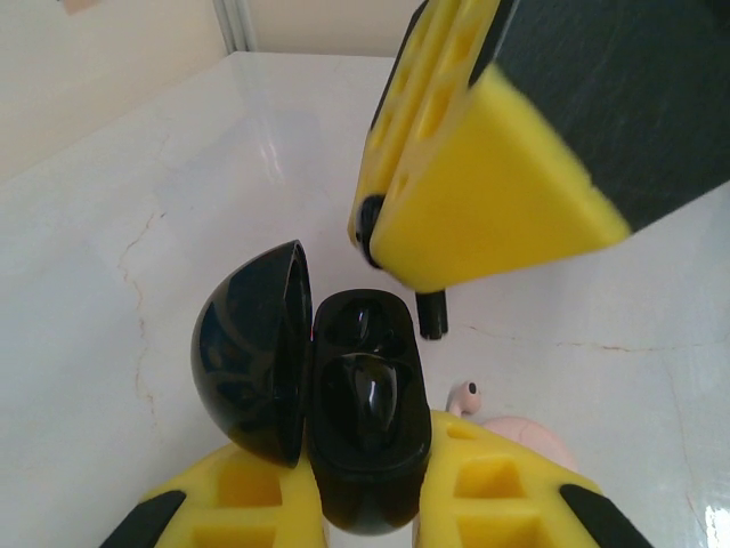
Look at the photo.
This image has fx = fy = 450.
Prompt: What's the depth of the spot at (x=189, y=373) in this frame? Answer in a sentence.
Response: In camera coordinates, the spot at (x=189, y=373) has a depth of 26.1 cm.

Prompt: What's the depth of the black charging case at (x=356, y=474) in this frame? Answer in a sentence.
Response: In camera coordinates, the black charging case at (x=356, y=474) has a depth of 7.5 cm.

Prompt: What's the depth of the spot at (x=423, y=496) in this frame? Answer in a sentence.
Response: In camera coordinates, the spot at (x=423, y=496) has a depth of 6.9 cm.

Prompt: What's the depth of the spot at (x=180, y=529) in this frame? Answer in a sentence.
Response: In camera coordinates, the spot at (x=180, y=529) has a depth of 6.2 cm.

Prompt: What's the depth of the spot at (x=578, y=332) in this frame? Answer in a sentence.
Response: In camera coordinates, the spot at (x=578, y=332) has a depth of 25.5 cm.

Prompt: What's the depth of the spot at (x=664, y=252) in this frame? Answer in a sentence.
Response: In camera coordinates, the spot at (x=664, y=252) has a depth of 29.6 cm.

